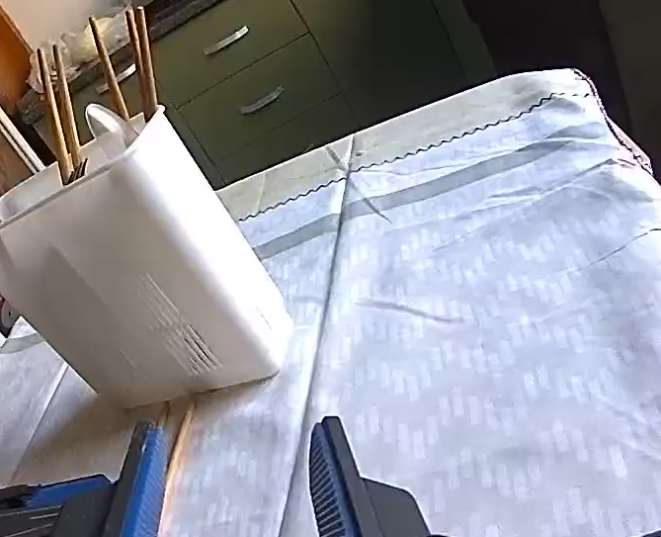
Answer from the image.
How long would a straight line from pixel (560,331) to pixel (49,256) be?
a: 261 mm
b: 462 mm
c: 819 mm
a
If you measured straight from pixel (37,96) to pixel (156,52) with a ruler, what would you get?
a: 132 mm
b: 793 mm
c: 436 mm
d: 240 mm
c
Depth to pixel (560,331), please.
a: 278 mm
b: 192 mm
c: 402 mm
a
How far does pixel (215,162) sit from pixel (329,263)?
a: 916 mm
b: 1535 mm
b
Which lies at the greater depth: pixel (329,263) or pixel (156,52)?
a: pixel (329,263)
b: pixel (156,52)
b
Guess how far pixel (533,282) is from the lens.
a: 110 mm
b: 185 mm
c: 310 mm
c
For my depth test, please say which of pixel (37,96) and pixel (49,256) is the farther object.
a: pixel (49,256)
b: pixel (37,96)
b
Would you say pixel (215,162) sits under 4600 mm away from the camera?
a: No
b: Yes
b
